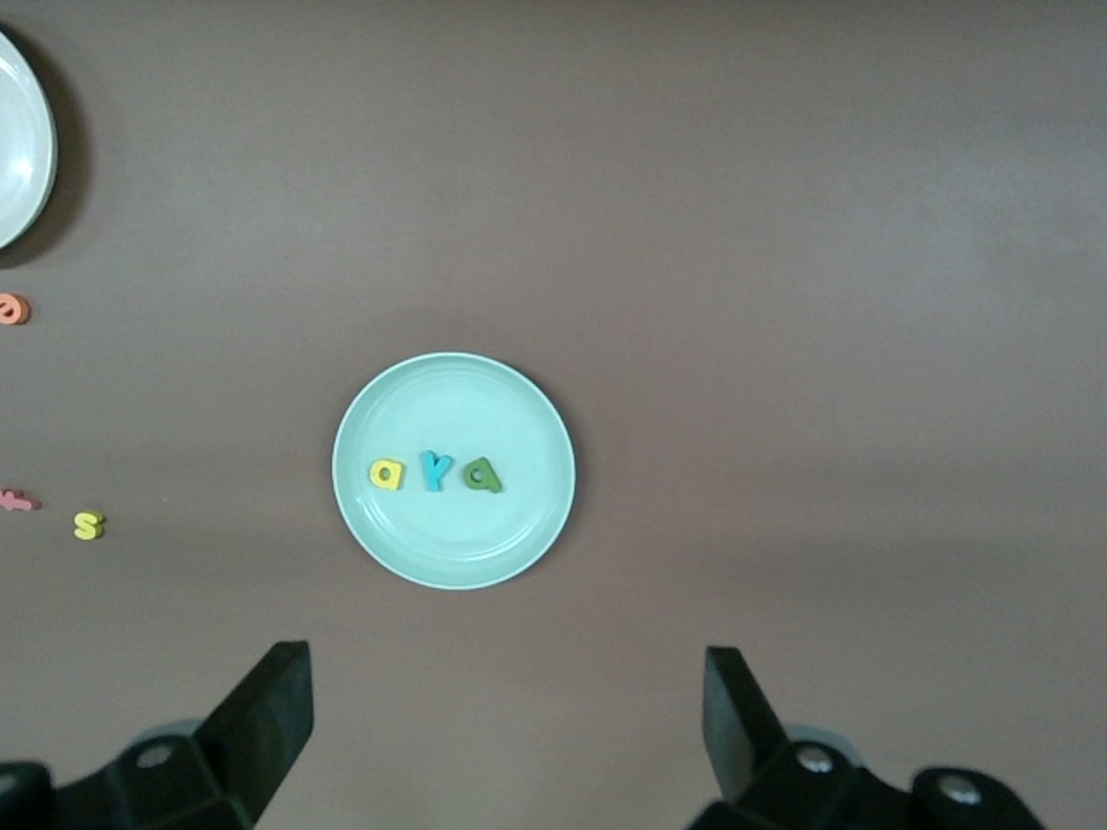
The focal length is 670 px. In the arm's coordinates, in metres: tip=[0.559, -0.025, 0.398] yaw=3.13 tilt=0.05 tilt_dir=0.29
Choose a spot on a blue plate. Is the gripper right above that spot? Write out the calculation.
Blue plate: pixel (462, 523)
Going straight down, the gripper lands at: (560, 431)
Gap right in the image ~ -0.086 m
Gap up in the image ~ -0.081 m
Image right, in the arm's axes = (cos(yaw), sin(yaw)) = (cos(3.13), sin(3.13)) = (-1.000, 0.012)
Image up, in the arm's axes = (-sin(yaw), cos(yaw)) = (-0.012, -1.000)
Move = gap right * image right + gap up * image up = -0.086 * (-1.000, 0.012) + (-0.081) * (-0.012, -1.000) = (0.087, 0.080) m
Target = tip + move = (0.559, -0.025) + (0.087, 0.080) = (0.646, 0.055) m
Length of the move = sqrt(0.087**2 + 0.080**2) = 0.118 m
Lined up (within 0.02 m)? 0.118 >= 0.02, so no
